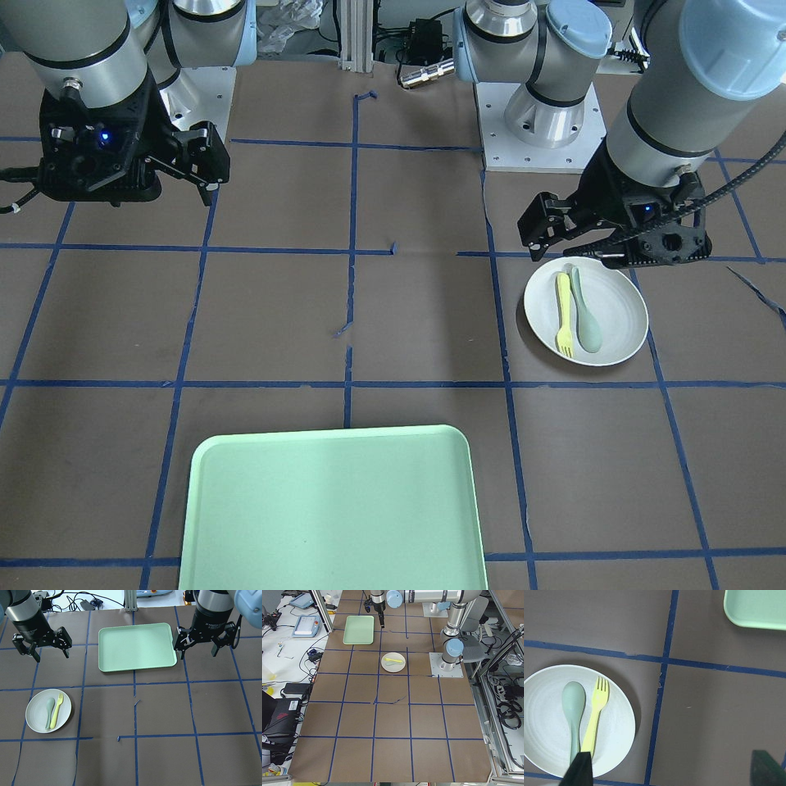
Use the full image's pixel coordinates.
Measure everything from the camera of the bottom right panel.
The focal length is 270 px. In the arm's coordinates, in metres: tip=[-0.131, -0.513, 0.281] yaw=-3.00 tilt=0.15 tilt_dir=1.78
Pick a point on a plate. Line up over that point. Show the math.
Plate: at (540, 729)
Where the gripper would land: (660, 658)
Gap right in the image ≈ -0.204 m
Gap up in the image ≈ -0.116 m
Image right, in the arm's axes = (cos(yaw), sin(yaw)) = (cos(-3.00), sin(-3.00)) = (-0.990, -0.141)
Image up, in the arm's axes = (-sin(yaw), cos(yaw)) = (0.141, -0.990)
Move = gap right × image right + gap up × image up = -0.204 × (-0.990, -0.141) + (-0.116) × (0.141, -0.990) = (0.186, 0.144) m
New position = tip + move = (-0.131, -0.513) + (0.186, 0.144) = (0.055, -0.369) m
Distance to move = √(0.186² + 0.144²) = 0.235 m
Lined up before moving (within 0.02 m)? 0.235 ≥ 0.02, so no
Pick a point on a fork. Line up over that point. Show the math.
Fork: at (595, 719)
Where the gripper would land: (660, 658)
Gap right in the image ≈ -0.109 m
Gap up in the image ≈ -0.098 m
Image right, in the arm's axes = (cos(yaw), sin(yaw)) = (cos(-3.00), sin(-3.00)) = (-0.990, -0.141)
Image up, in the arm's axes = (-sin(yaw), cos(yaw)) = (0.141, -0.990)
Move = gap right × image right + gap up × image up = -0.109 × (-0.990, -0.141) + (-0.098) × (0.141, -0.990) = (0.094, 0.112) m
New position = tip + move = (-0.131, -0.513) + (0.094, 0.112) = (-0.037, -0.401) m
Distance to move = √(0.094² + 0.112²) = 0.146 m
Lined up before moving (within 0.02 m)? 0.146 ≥ 0.02, so no
